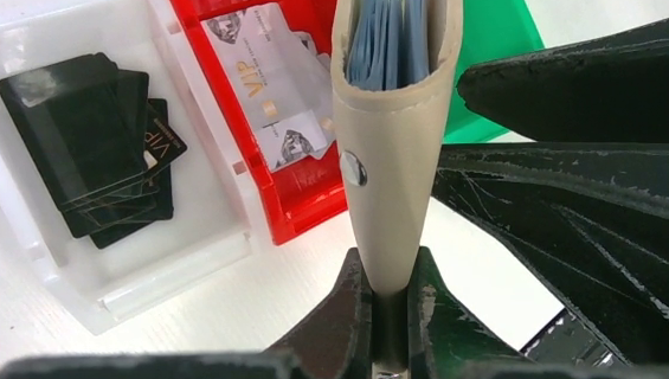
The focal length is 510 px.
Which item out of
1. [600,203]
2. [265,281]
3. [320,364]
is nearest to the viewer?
[320,364]

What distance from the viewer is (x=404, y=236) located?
0.316 feet

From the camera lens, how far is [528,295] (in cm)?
44.4

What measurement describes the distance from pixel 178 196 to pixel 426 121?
0.318 m

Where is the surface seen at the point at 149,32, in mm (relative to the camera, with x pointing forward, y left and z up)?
(364, 123, 106)

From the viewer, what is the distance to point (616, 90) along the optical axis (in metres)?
0.117

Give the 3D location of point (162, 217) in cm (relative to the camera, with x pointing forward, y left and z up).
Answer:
(36.7, 11.6, -1.9)

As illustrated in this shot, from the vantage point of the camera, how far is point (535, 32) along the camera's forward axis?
376 mm

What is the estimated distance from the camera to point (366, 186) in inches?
3.49

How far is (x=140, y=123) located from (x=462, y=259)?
26.9 cm

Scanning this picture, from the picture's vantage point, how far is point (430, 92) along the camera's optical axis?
7.7 cm

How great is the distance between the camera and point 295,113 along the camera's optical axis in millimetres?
387

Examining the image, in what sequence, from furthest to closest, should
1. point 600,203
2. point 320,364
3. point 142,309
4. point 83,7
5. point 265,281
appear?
point 265,281
point 142,309
point 83,7
point 600,203
point 320,364

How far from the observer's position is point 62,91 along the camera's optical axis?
351 millimetres

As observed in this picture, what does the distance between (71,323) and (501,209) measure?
12.82 inches

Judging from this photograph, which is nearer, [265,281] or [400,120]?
[400,120]

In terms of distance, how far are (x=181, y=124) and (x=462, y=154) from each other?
0.297 metres

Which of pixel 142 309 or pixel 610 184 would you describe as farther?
pixel 142 309

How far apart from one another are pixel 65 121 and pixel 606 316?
34.1cm

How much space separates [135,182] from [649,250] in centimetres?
32.6

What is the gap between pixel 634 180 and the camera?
0.278 feet

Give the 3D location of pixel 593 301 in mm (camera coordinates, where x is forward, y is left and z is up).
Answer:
(116, -62, -27)

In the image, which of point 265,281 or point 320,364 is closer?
point 320,364
